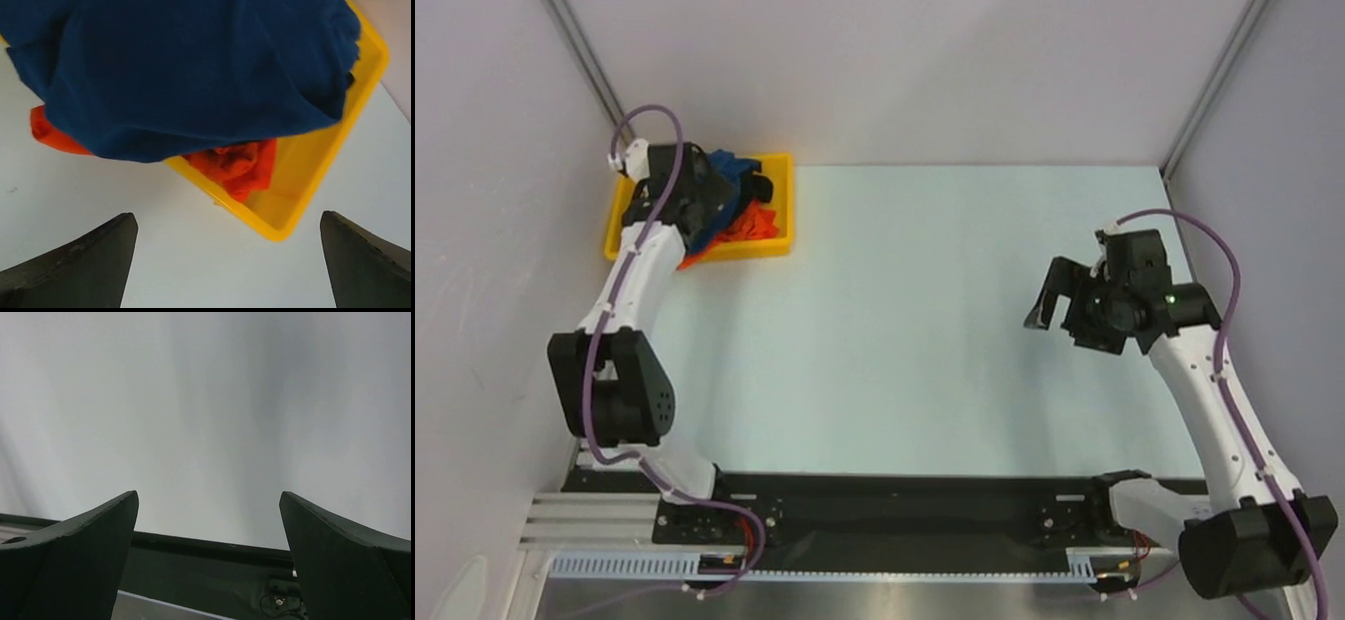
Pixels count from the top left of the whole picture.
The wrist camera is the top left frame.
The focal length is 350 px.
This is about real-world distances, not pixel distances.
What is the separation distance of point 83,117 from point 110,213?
0.452ft

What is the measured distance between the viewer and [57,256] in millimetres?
97

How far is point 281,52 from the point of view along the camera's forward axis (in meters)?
0.209

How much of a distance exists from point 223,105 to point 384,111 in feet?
1.067

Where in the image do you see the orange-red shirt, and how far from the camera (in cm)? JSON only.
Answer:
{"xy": [233, 161], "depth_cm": 27.1}

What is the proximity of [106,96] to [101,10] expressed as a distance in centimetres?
4.3

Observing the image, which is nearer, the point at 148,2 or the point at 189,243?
the point at 148,2

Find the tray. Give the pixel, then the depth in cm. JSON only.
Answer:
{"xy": [362, 98], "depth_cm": 35.1}

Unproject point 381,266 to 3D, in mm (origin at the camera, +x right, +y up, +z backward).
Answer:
(46, -29, -85)

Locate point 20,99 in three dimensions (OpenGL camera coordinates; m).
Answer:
(-0.153, 0.045, -0.300)

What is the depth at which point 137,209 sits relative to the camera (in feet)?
1.068

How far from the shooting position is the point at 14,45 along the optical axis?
20.7 cm

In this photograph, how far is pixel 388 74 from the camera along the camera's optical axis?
1.403 ft

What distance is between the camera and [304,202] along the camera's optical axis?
32.0cm

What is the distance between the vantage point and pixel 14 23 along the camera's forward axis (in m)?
0.201

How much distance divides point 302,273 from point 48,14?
34.4 cm

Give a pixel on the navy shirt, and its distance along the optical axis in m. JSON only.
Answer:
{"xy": [174, 52], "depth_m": 0.196}

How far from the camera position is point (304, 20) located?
21.3 cm

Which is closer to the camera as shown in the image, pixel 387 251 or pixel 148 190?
pixel 387 251

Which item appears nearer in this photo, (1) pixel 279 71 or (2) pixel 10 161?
(1) pixel 279 71
